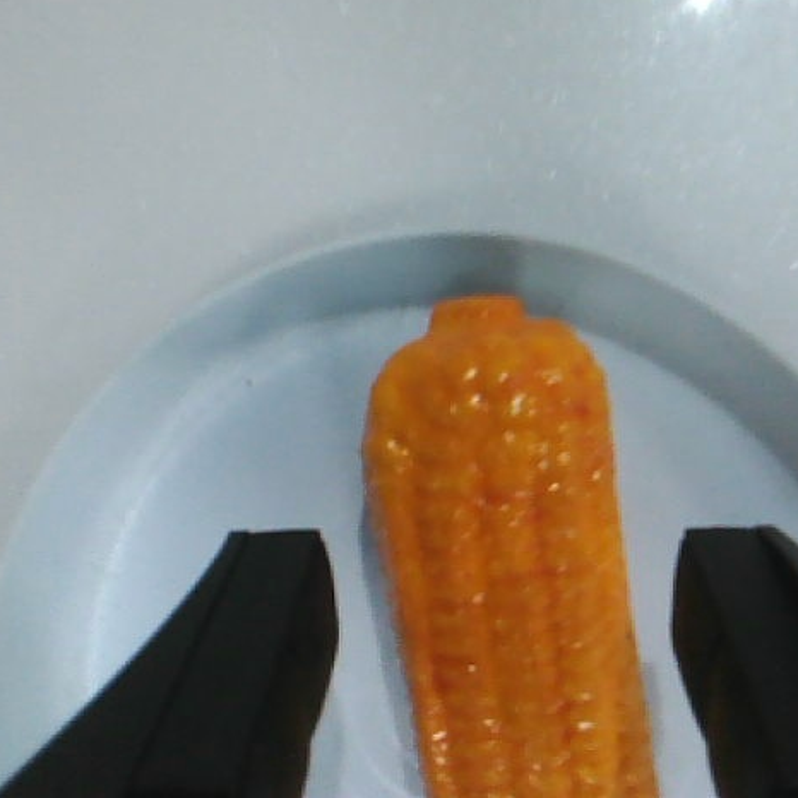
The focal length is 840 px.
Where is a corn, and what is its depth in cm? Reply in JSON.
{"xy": [485, 446], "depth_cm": 13.2}
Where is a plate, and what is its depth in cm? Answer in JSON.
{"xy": [226, 430], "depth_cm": 17.6}
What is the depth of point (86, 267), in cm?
18.3
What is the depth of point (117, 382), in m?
0.16
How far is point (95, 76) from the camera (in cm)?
18.4
